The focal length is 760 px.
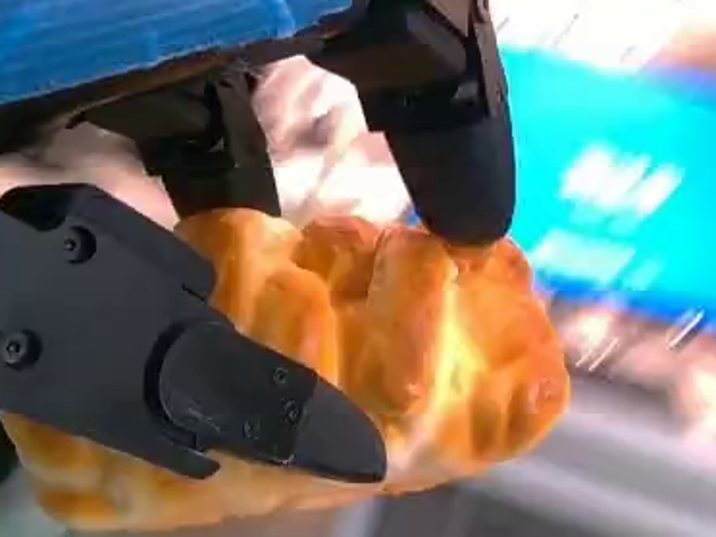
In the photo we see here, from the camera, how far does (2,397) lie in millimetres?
77

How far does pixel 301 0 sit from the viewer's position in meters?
0.070

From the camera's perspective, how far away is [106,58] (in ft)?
0.193

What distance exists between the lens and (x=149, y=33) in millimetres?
61

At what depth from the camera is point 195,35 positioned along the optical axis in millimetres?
63
